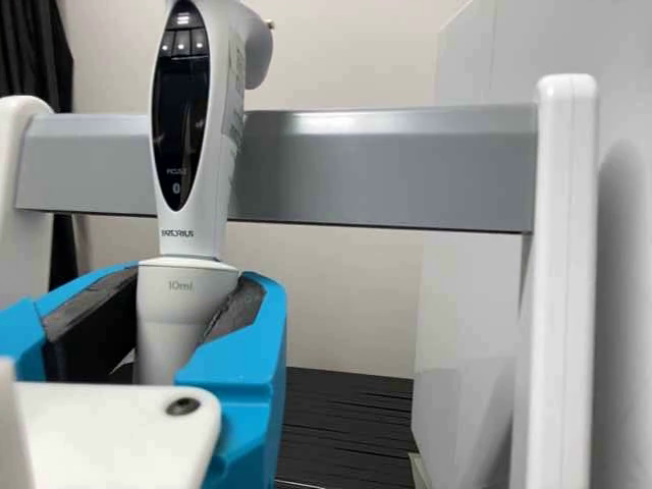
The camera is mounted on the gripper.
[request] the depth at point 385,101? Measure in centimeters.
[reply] 87.3 cm
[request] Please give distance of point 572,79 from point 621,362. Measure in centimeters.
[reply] 11.3 cm
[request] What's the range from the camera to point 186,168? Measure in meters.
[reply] 0.116 m
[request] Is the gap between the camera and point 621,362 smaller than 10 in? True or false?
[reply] true
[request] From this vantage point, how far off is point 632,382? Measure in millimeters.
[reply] 177 mm
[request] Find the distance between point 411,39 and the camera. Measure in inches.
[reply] 33.6 in
